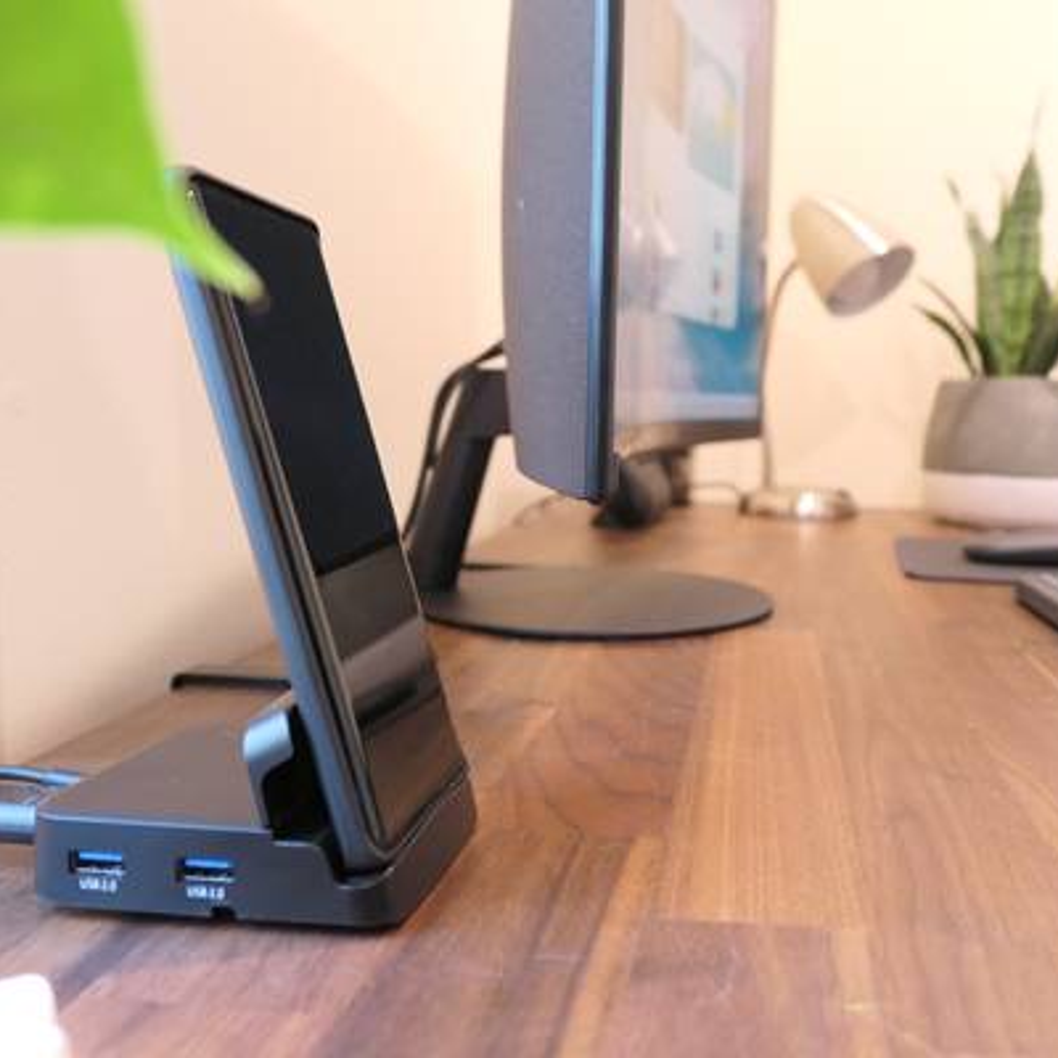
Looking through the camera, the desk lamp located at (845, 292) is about 128.2 cm away.
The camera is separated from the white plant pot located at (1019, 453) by 122.3 cm.
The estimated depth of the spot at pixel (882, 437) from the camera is 151.7 cm.
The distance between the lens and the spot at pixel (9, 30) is 23.2 cm.
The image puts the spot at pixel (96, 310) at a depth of 57.5 cm.
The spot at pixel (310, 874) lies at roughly 41.3 cm from the camera.
